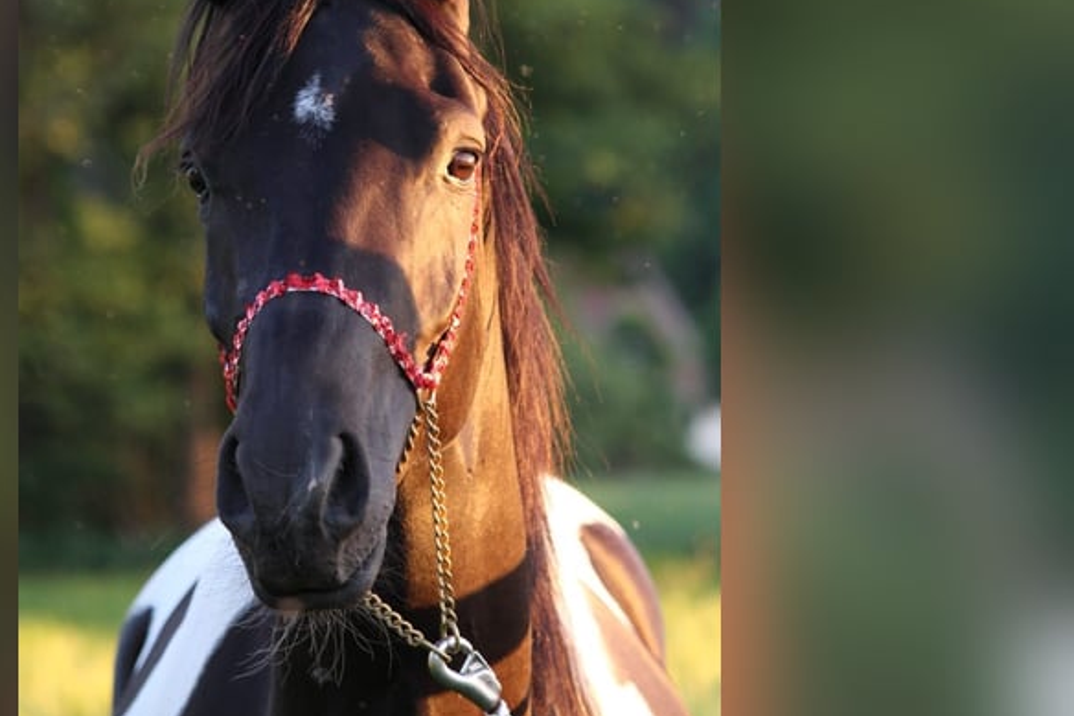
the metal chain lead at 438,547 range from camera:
5 ft
